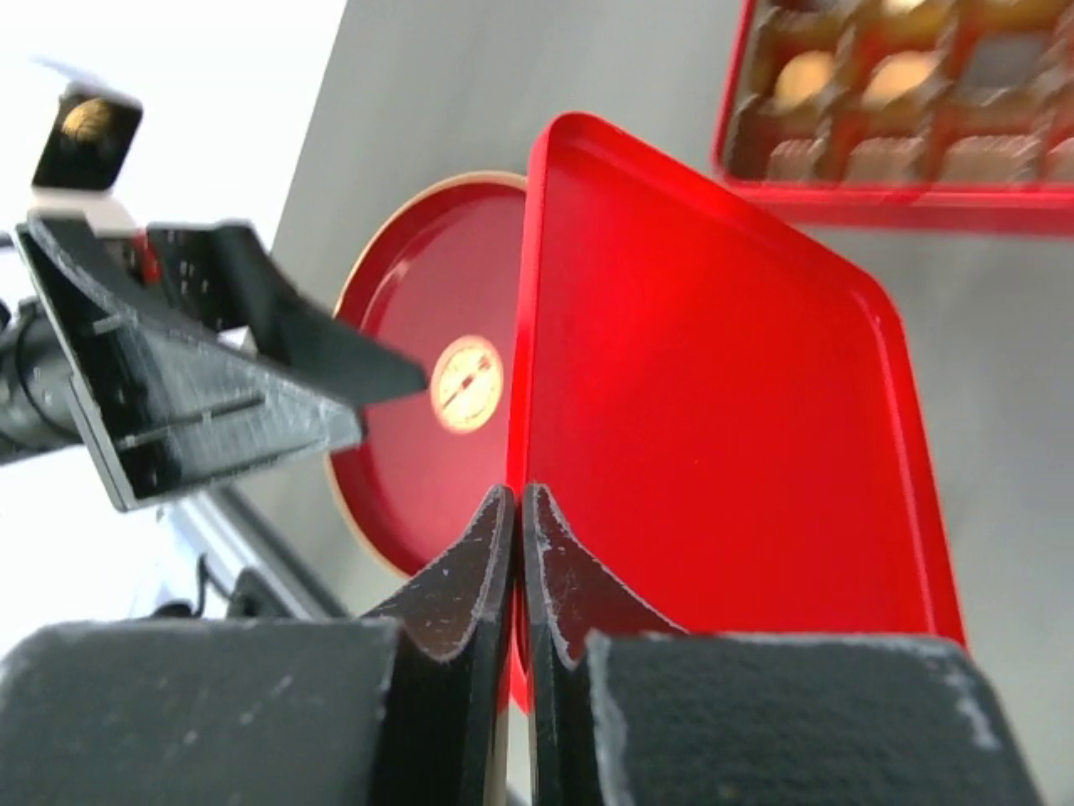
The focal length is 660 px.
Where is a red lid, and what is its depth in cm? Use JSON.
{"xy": [722, 420], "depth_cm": 20.6}
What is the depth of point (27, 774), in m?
0.03
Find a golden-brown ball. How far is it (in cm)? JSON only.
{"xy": [806, 78], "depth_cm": 34.0}
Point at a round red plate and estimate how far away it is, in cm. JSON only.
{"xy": [395, 479], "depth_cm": 53.9}
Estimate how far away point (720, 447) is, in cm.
20.2
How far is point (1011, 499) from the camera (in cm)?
29.3
